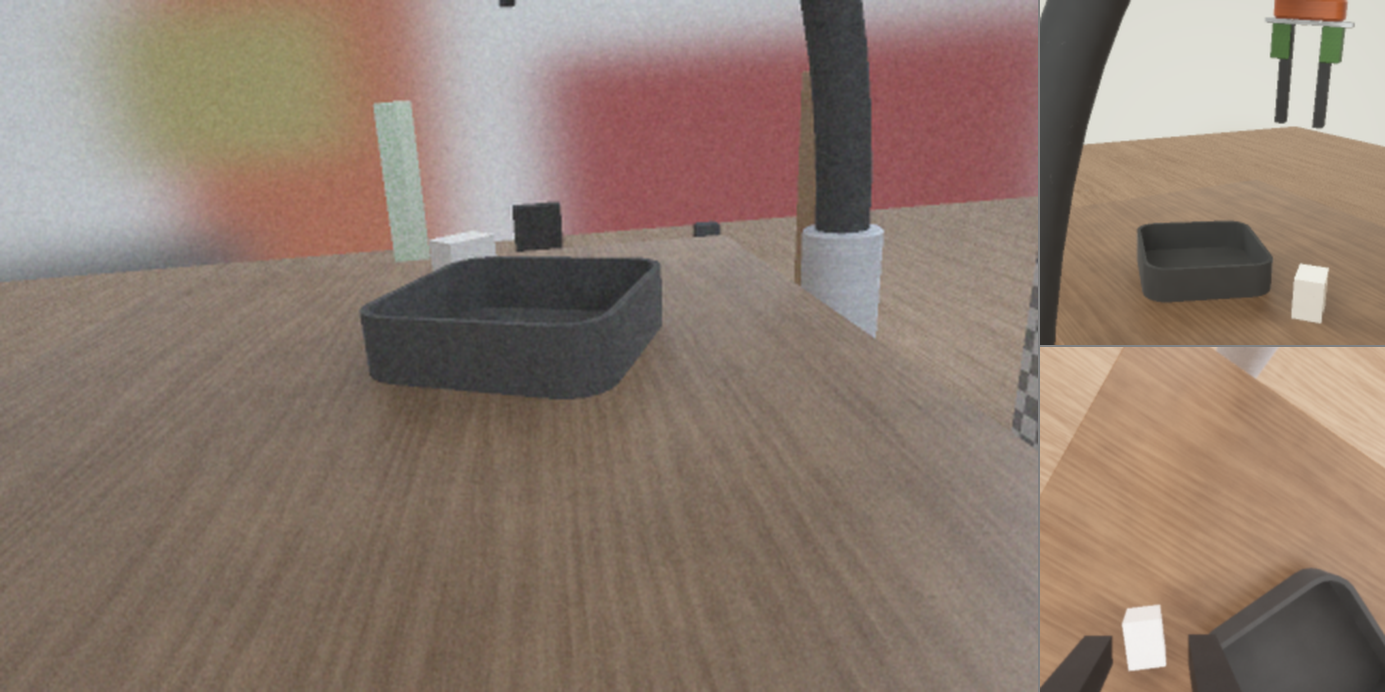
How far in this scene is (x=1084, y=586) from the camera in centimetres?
43.1

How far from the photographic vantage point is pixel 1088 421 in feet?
1.412

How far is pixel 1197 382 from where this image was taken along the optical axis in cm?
45.2

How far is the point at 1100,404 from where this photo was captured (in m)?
0.433

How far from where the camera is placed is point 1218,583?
459 millimetres

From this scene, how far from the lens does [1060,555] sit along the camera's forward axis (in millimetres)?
426
